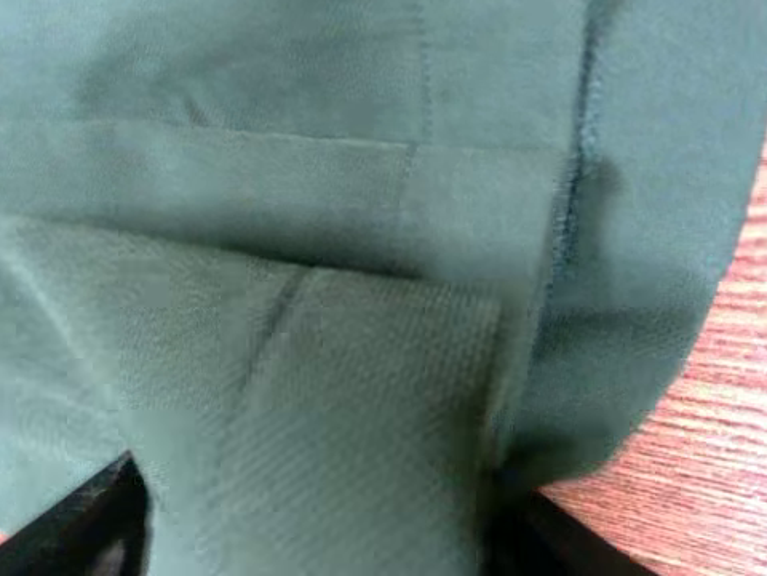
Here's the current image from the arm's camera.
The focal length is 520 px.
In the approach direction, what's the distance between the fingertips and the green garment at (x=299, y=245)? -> 2.0 centimetres
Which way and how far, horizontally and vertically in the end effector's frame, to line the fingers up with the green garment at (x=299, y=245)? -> Left by 0.3 centimetres; up by 3.8 centimetres
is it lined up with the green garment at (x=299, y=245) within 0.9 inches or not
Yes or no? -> No
